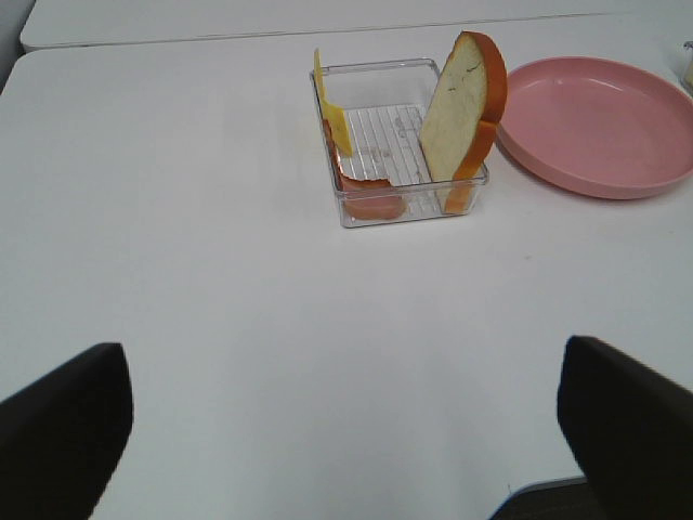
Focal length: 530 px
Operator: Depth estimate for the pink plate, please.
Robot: Maybe 56.8 cm.
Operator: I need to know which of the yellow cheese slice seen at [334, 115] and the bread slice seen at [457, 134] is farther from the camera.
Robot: The yellow cheese slice, I'd say.
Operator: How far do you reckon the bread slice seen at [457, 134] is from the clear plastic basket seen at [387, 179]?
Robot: Best guess: 8.6 cm.
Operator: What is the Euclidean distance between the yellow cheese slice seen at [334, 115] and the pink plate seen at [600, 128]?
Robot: About 28.2 cm.
